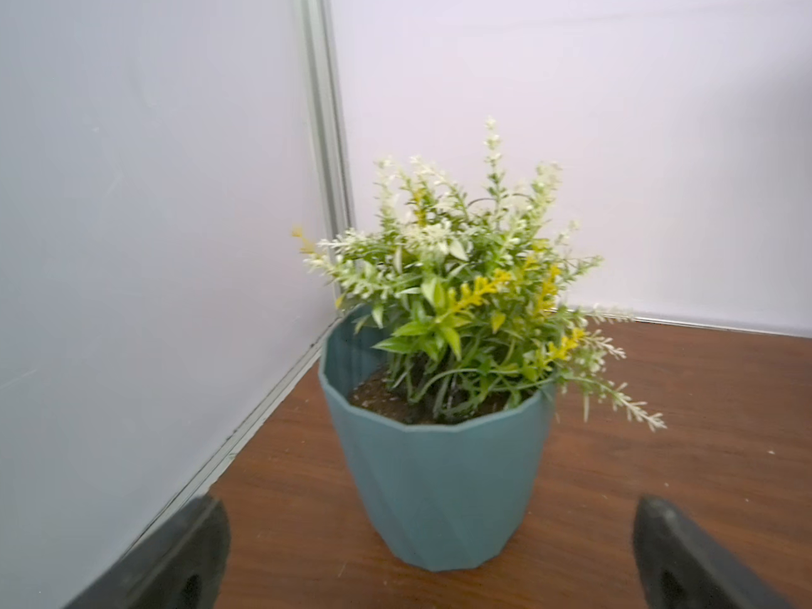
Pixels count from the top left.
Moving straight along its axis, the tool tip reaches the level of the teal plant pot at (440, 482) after 74mm.
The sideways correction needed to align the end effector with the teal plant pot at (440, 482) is 8mm right.
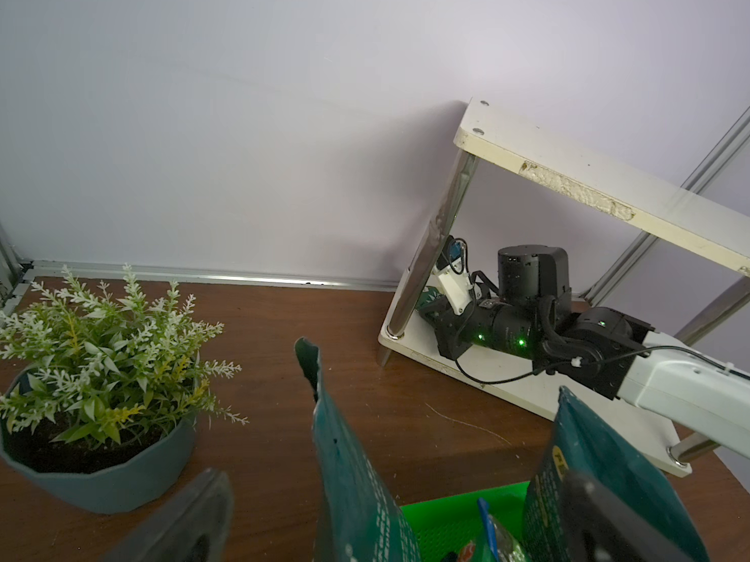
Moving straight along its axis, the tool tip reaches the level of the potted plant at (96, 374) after 120mm.
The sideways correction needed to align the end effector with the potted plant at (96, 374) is 201mm left.
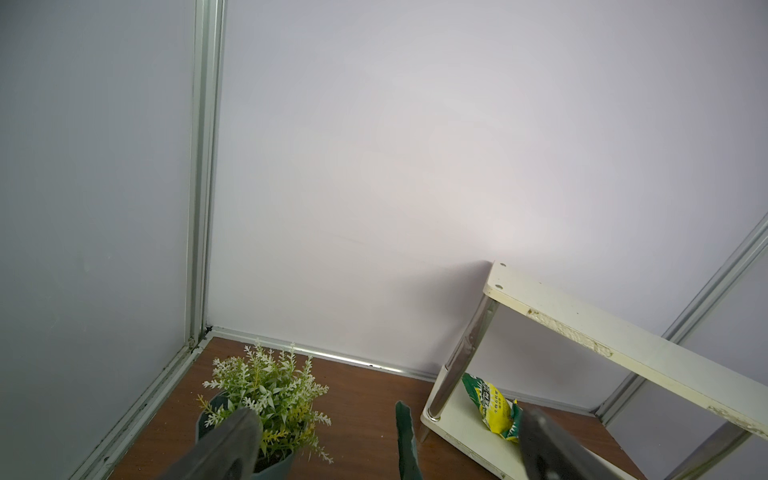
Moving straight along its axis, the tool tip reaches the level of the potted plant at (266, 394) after 157mm.
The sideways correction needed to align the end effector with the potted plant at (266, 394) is 141mm left.
